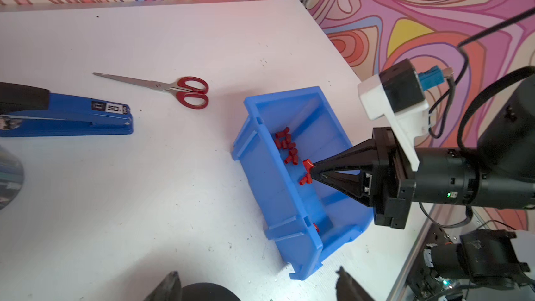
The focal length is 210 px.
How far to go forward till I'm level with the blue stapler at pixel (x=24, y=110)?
18.0 centimeters forward.
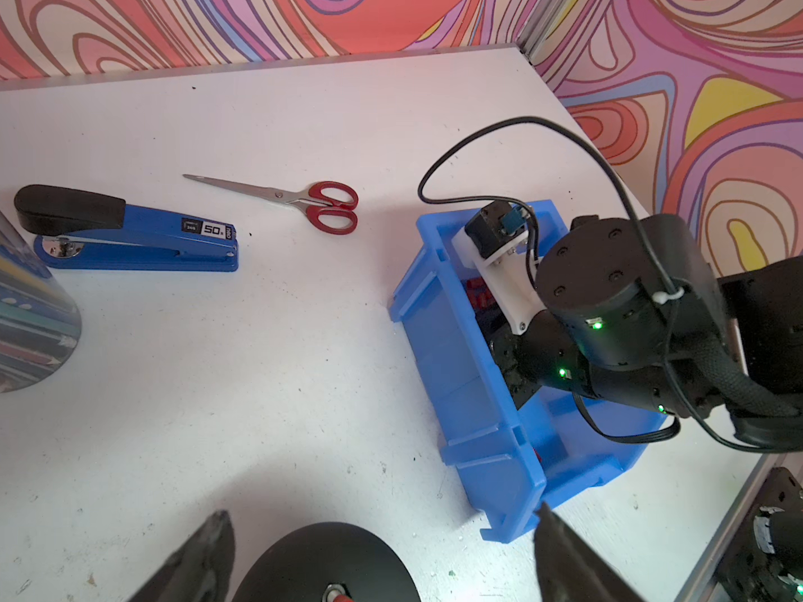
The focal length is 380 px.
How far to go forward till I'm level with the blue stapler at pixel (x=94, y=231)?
22.4 centimeters forward.
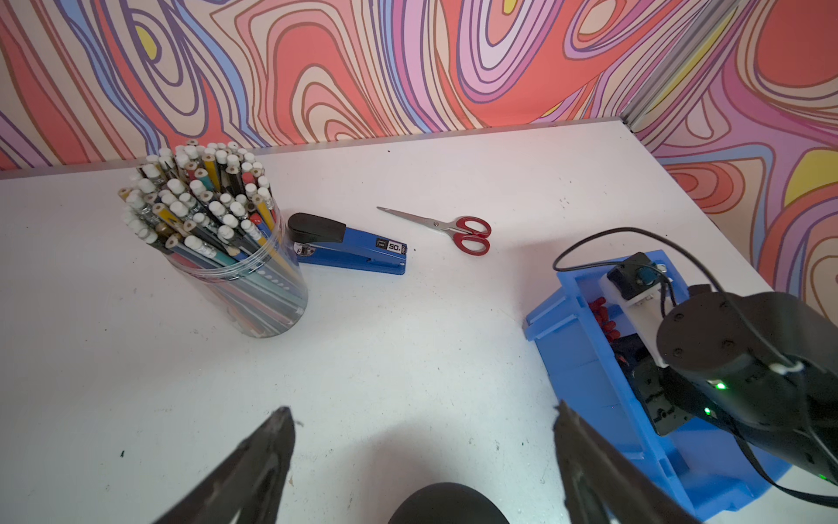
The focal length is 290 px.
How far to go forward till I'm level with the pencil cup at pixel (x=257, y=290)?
15.5 centimeters forward.
